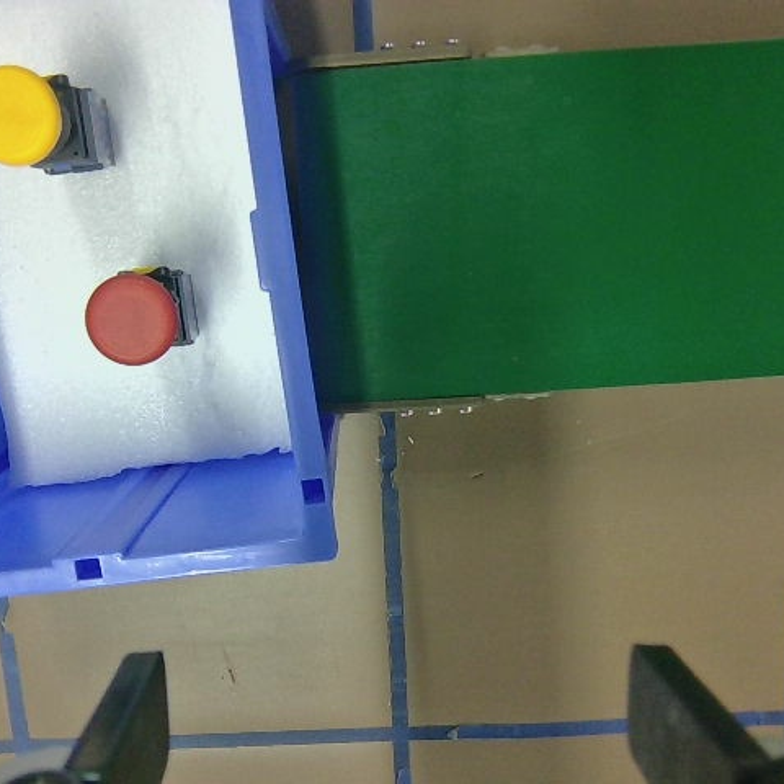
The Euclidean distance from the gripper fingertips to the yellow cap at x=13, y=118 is 10.1 inches.
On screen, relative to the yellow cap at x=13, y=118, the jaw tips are lower.
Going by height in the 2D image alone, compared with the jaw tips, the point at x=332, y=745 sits lower.
